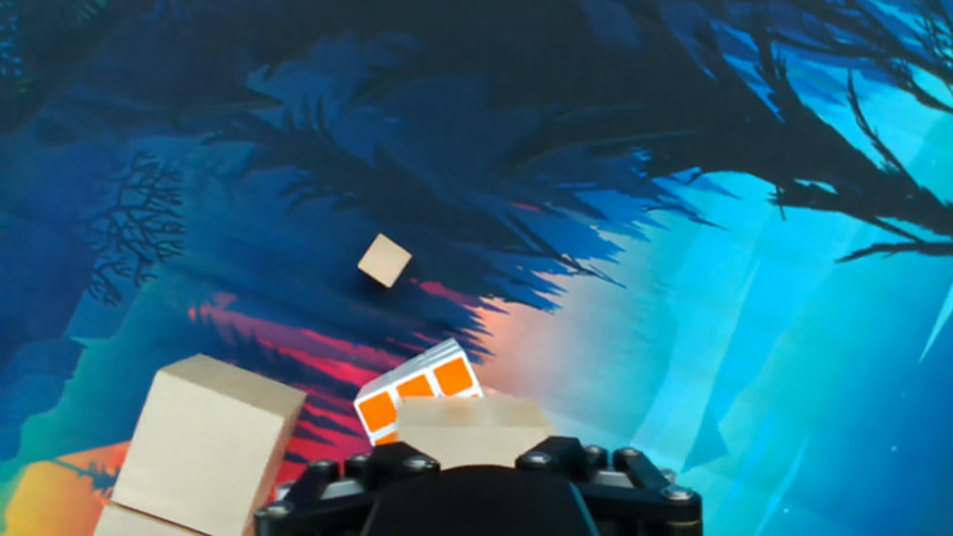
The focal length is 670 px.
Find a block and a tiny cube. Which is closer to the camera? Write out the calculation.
Block: pixel (384, 259), depth ≈ 34.1 cm
Tiny cube: pixel (435, 374), depth ≈ 30.8 cm
Depths: 30.8 < 34.1
Closer: tiny cube
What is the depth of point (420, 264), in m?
0.362
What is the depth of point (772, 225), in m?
0.379
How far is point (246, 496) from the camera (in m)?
0.297
